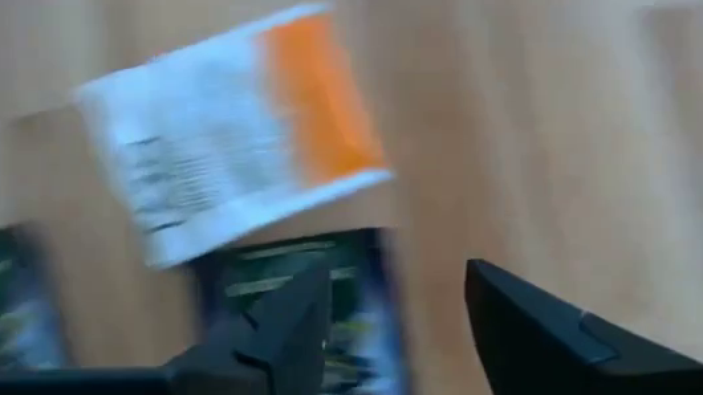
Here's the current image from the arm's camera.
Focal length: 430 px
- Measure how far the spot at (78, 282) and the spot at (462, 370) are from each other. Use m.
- It's about 0.128m.
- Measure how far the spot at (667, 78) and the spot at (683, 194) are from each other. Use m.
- It's about 0.037m.
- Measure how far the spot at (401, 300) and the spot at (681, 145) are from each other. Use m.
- It's about 0.102m.
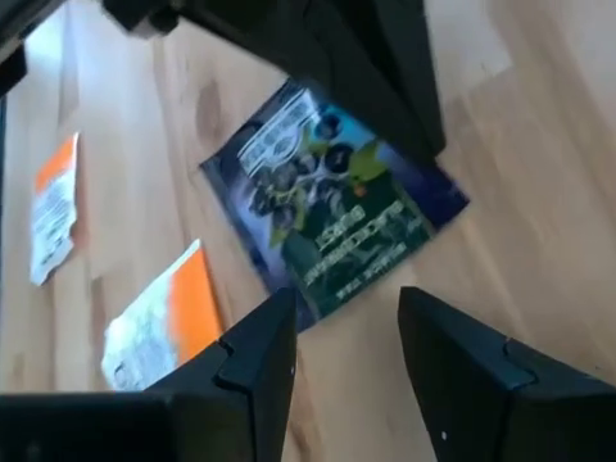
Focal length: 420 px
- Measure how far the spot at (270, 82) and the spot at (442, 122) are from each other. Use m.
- It's about 0.066m.
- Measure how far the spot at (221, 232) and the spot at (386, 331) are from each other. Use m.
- It's about 0.071m.
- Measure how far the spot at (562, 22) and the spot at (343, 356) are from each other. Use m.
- It's about 0.094m.
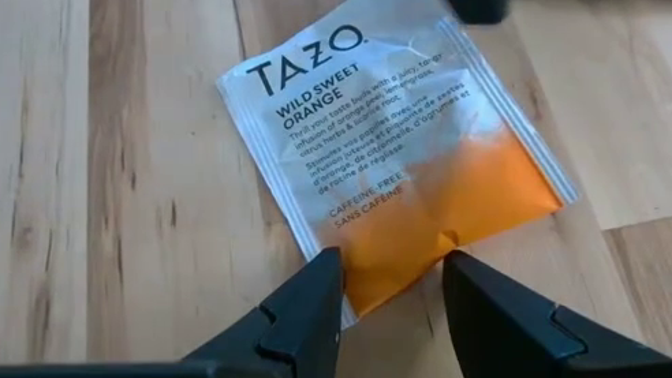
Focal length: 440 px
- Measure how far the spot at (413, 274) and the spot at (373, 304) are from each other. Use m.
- It's about 0.012m.
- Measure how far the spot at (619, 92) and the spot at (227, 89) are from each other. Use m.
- It's about 0.118m.
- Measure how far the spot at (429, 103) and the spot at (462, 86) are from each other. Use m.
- It's about 0.010m.
